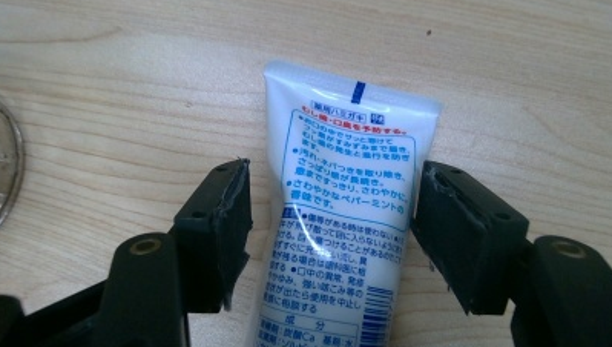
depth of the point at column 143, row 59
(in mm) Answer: Approximately 128 mm.
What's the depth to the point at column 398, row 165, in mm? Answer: 99 mm or so.
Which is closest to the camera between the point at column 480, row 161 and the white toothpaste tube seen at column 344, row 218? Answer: The white toothpaste tube seen at column 344, row 218 is closest.
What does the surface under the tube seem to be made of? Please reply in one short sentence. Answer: It seems to be made of light-coloured wood or a wood-look laminate.
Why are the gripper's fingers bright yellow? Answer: They aren't yellow; they're black.
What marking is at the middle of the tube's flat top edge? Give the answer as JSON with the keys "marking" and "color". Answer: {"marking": "short stripe", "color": "dark blue"}
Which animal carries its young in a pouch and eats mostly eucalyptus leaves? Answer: The koala
